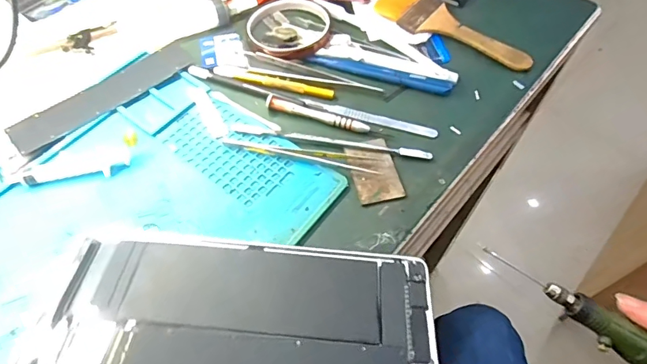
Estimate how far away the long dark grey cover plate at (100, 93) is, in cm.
40.8
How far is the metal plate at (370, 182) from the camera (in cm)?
37.1
